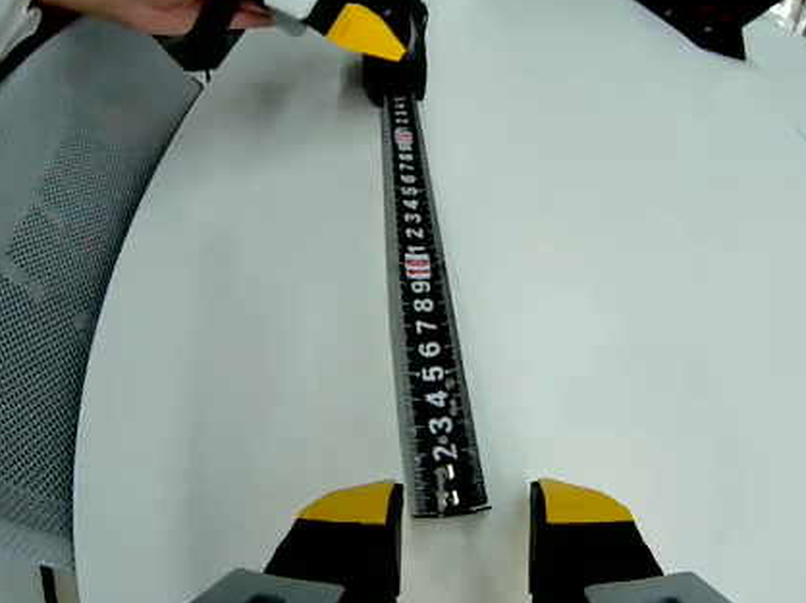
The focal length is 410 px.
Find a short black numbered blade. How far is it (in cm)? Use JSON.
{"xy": [436, 420], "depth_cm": 14.0}
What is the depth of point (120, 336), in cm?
16.3
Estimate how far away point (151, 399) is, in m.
0.15
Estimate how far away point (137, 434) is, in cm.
13.6
